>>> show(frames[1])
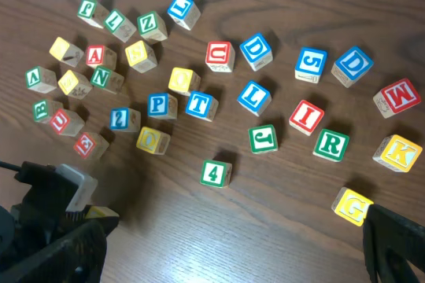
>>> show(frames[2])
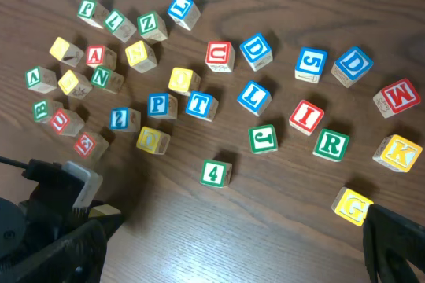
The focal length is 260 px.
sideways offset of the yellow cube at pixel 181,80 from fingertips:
6.2 cm to the left.
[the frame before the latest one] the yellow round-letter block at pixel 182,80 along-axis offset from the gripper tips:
26.9 cm.
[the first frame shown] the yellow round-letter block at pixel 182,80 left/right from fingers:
6.0 cm to the left.
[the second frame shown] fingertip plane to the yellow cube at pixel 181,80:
27.0 cm.
